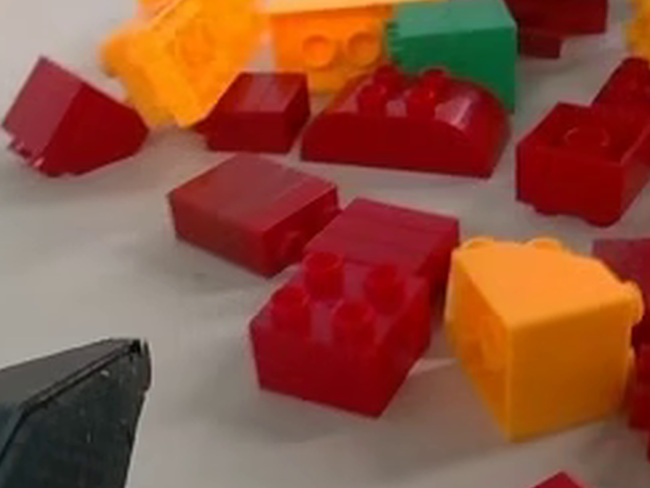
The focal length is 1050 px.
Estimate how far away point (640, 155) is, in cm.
28.7
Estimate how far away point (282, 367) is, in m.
0.223
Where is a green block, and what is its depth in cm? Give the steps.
Pixel: (455, 41)
Edge pixels: (388, 53), (518, 53)
Size in the image = 518 - 388 = 130 px
Physical size ≈ 4.1 cm
Depth = focal length · physical size / size in the image = 1050 · 4.1 / 130 = 33.1 cm
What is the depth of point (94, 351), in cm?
9.6
